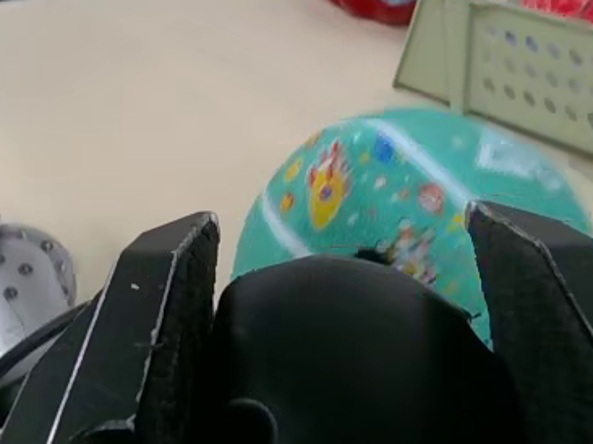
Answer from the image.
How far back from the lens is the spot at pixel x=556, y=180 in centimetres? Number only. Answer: 26.6
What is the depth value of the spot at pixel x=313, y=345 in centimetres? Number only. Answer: 7.6
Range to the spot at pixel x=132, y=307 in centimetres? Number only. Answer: 6.7
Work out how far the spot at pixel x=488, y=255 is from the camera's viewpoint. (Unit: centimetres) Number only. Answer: 8.9
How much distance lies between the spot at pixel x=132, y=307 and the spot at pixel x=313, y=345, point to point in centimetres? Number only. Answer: 2.2
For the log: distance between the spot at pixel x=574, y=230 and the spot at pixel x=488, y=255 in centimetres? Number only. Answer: 1.4
